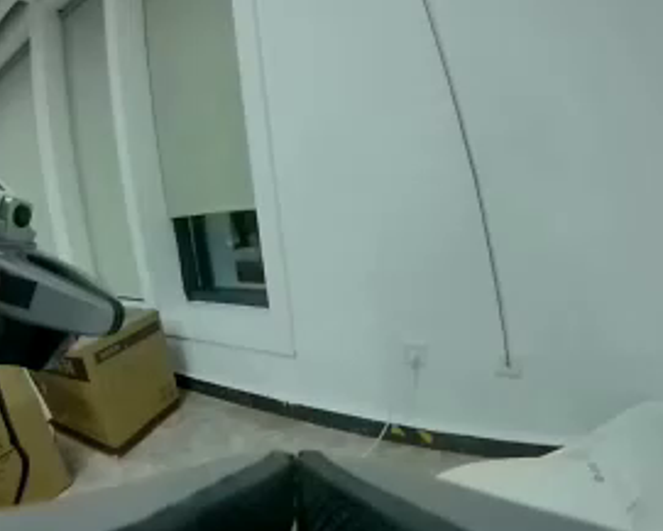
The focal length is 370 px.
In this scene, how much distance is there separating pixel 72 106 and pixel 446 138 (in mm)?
2492

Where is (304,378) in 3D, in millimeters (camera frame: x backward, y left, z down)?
(-1628, 117, 510)

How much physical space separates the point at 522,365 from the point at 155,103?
2.147 meters

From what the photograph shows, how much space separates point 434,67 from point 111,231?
214.9 cm

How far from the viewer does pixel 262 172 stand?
1462 mm

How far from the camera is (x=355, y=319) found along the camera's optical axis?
1465 millimetres

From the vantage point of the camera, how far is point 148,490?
0.238ft

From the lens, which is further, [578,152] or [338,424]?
[338,424]

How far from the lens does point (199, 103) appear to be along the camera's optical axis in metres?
1.700

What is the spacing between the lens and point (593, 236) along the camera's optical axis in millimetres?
1059

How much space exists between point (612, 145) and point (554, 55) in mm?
330

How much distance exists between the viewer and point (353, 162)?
132.3cm

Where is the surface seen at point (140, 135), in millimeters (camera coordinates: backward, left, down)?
(-1790, 1023, -711)

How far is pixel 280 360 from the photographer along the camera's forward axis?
1.665 metres

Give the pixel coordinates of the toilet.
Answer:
(629, 483)

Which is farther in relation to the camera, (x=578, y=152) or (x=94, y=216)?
(x=94, y=216)

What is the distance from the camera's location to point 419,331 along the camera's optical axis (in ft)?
4.491

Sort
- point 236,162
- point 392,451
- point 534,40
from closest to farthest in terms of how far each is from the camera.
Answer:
point 534,40 → point 392,451 → point 236,162
